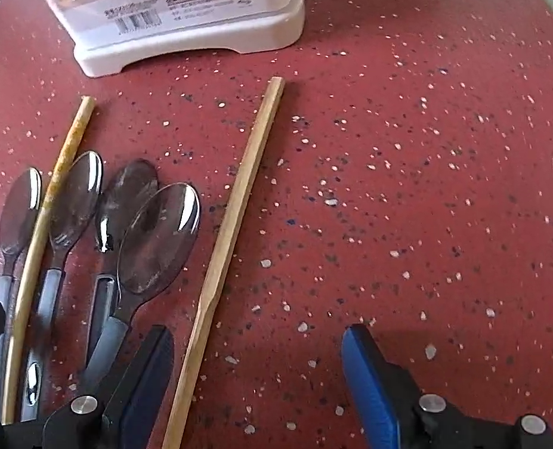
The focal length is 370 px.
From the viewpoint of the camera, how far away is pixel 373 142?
16.4cm

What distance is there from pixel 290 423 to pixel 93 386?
7.8 centimetres

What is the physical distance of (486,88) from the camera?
174 mm

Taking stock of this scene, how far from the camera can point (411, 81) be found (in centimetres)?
18.0

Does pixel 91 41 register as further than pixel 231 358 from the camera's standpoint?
Yes

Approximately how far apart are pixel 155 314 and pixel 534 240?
6.52 inches

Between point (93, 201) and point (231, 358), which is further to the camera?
point (93, 201)

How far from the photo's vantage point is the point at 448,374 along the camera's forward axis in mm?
116

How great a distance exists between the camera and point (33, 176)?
173 mm

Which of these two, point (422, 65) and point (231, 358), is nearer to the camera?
point (231, 358)

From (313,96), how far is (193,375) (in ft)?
0.468

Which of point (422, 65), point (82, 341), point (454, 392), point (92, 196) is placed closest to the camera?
point (454, 392)

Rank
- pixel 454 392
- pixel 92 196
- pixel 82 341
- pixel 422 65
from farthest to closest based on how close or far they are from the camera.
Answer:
pixel 422 65, pixel 92 196, pixel 82 341, pixel 454 392

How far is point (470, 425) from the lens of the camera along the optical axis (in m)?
0.066

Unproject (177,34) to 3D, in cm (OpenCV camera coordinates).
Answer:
(-5.7, -11.3, 19.1)

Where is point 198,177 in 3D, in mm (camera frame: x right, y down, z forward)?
(-36, -22, 166)

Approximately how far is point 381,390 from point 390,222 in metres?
0.078

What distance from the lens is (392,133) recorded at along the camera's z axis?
0.165 meters

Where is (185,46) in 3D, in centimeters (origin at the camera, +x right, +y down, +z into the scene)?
(-5.3, -10.7, 19.6)

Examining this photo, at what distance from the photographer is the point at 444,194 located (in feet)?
0.485

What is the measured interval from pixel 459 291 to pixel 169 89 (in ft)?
0.599

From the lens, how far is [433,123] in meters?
0.166

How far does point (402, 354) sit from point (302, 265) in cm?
5.2
